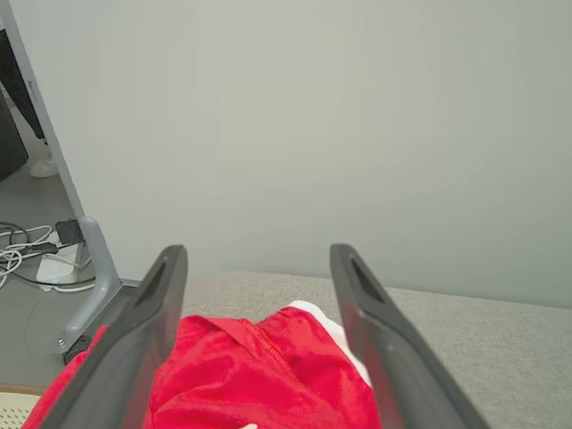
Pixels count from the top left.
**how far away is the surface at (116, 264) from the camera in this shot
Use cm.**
73.9cm

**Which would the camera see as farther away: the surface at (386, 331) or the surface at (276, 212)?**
the surface at (276, 212)

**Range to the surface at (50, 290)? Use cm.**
88.0cm

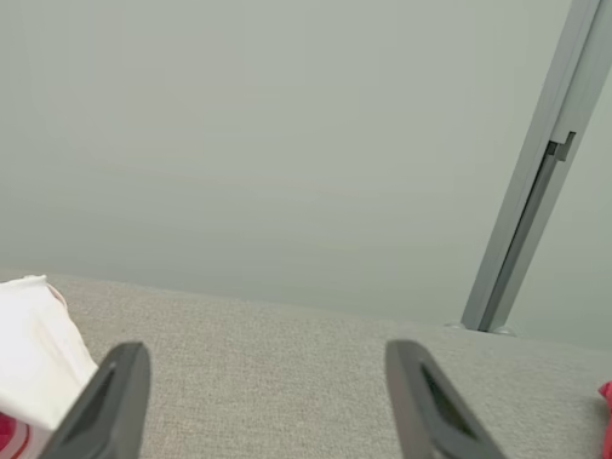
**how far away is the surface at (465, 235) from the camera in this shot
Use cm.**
73.4cm

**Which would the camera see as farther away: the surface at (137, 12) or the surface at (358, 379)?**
the surface at (137, 12)

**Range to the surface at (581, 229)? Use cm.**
75.0cm

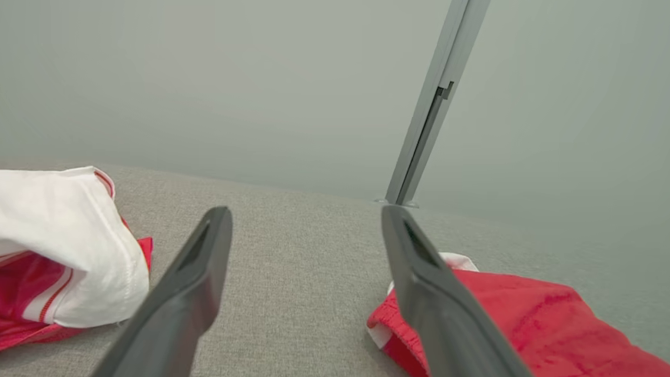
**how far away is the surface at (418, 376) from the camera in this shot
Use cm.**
24.0cm

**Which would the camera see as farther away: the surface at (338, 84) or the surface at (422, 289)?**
the surface at (338, 84)

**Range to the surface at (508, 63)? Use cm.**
70.4cm

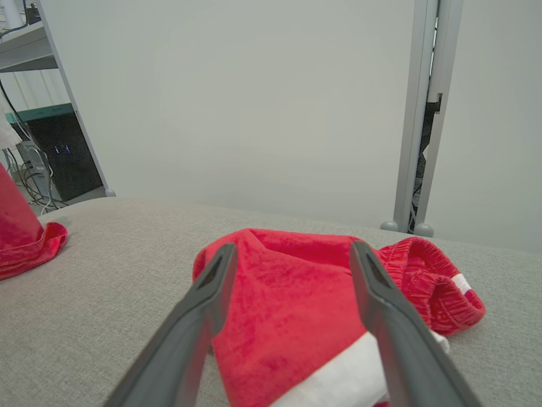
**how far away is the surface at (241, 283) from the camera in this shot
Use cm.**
15.9cm

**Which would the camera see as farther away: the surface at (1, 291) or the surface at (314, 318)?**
the surface at (1, 291)

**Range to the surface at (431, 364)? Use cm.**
5.8cm

